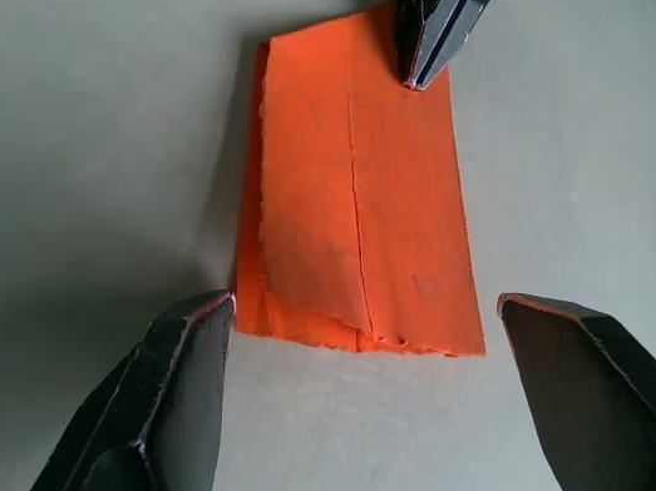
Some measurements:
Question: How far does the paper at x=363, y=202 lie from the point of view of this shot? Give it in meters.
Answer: 0.128 meters

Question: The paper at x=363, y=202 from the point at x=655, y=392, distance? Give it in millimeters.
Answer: 80 millimeters

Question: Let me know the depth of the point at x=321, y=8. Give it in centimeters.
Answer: 14.8 centimeters

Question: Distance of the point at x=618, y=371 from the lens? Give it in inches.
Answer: 2.6 inches

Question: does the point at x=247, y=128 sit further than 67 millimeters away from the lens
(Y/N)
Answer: Y

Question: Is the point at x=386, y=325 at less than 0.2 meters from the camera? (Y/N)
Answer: Y

